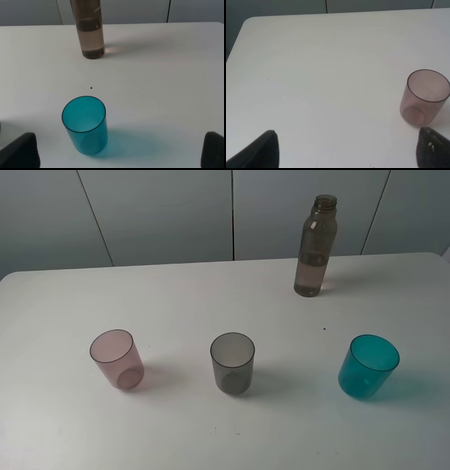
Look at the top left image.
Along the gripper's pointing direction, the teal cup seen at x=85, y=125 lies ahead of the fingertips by 24.7 cm.
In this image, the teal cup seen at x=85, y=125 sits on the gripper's left.
